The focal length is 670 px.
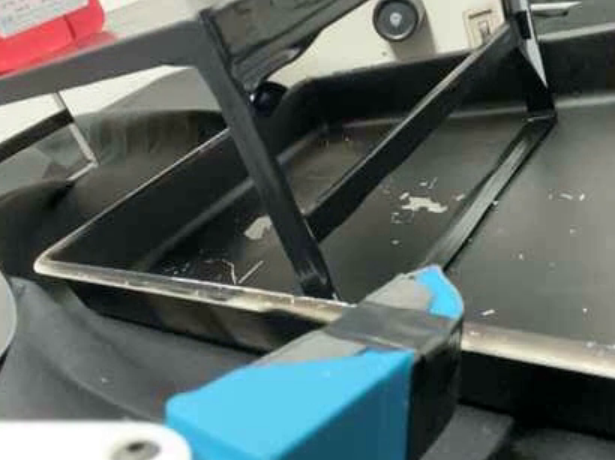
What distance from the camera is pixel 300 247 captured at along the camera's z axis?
0.243 m

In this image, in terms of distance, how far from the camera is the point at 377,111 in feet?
1.701

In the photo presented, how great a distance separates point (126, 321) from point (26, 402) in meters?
0.069

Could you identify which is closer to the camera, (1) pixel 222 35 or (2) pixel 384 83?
(1) pixel 222 35

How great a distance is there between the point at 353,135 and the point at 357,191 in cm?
25.5

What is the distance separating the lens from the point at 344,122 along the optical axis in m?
0.541

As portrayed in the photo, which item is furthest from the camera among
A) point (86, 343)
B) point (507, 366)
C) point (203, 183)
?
point (203, 183)

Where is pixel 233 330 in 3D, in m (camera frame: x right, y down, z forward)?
(-0.033, 0.045, 0.302)

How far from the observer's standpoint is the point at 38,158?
0.770 m

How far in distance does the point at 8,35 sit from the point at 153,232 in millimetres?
177

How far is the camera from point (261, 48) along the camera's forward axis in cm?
21.7

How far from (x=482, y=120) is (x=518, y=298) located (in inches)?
7.99

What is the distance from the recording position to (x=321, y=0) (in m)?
0.239

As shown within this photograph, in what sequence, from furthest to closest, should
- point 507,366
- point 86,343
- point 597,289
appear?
point 86,343, point 597,289, point 507,366

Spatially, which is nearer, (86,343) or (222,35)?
(222,35)

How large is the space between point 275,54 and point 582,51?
0.250 metres

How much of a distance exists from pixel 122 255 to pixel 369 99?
0.219m

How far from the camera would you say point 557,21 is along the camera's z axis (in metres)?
0.555

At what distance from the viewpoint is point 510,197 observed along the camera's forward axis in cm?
34.7

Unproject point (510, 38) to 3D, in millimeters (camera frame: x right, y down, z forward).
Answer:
(117, -111, 381)

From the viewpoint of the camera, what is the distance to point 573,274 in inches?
10.78

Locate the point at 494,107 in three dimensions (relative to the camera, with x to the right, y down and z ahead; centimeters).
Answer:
(12.8, -8.5, 45.4)
